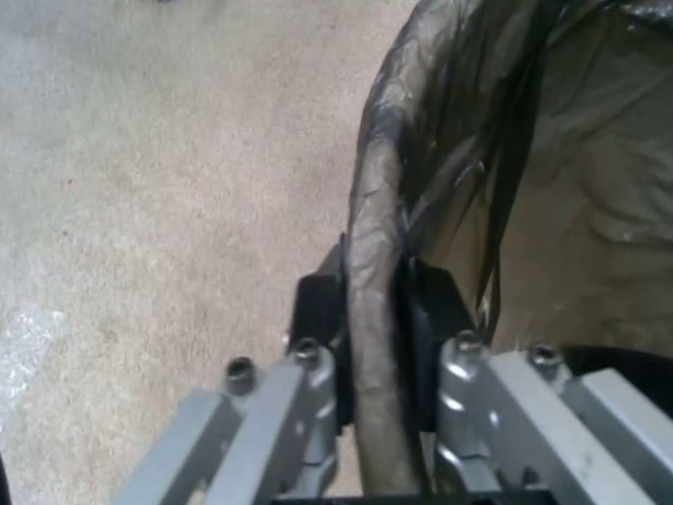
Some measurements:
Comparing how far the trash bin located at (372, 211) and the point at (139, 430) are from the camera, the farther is the point at (139, 430).
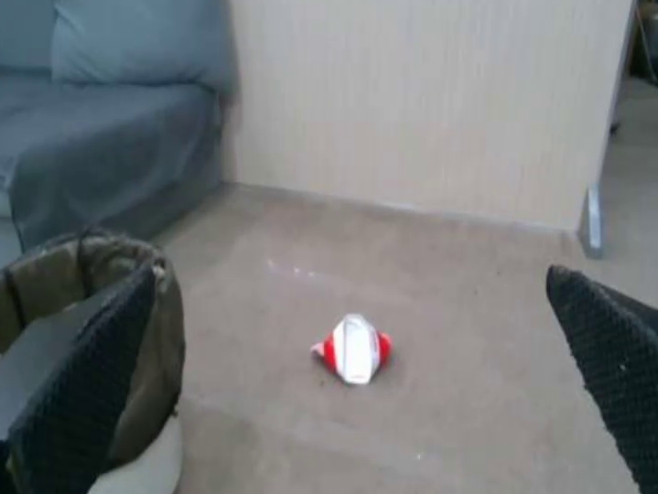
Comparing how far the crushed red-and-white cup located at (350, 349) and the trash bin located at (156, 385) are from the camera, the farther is the crushed red-and-white cup.
